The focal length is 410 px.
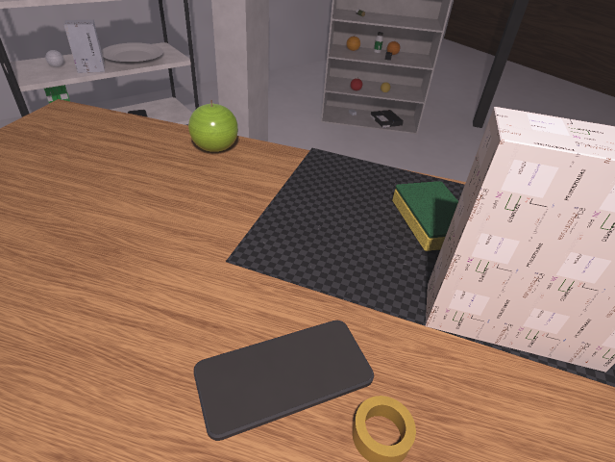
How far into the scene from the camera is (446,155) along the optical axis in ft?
7.427

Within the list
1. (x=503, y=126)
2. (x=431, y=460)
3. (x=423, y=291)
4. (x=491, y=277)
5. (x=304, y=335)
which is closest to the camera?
(x=503, y=126)

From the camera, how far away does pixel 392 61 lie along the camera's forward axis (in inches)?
88.32

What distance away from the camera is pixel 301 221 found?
54.3 centimetres

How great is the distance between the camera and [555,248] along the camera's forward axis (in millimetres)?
330

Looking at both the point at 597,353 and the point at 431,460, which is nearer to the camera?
the point at 431,460

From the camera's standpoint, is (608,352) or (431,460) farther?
(608,352)

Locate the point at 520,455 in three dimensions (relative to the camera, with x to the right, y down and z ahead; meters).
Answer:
(0.171, 0.181, 0.333)

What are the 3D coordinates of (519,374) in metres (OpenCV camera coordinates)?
(0.200, 0.135, 0.390)

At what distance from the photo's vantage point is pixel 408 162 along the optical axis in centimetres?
217.9

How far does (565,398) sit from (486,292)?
0.119 metres

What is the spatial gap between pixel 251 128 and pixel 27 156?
134.2cm

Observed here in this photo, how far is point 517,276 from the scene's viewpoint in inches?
14.04

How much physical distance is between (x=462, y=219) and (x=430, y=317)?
0.112m

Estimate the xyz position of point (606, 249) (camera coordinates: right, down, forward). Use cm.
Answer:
(23.1, 1.4, 31.9)

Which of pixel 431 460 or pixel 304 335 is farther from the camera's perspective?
pixel 304 335

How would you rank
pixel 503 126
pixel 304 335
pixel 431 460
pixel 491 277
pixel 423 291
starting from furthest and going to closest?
pixel 423 291
pixel 304 335
pixel 491 277
pixel 431 460
pixel 503 126

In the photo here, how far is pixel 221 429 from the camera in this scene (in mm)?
325

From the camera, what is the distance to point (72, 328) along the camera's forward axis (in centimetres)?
39.5

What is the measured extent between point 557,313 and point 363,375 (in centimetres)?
18.2

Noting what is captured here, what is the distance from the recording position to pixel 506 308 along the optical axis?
0.381 metres

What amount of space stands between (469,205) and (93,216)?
44.3cm

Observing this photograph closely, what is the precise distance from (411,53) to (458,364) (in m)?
2.331
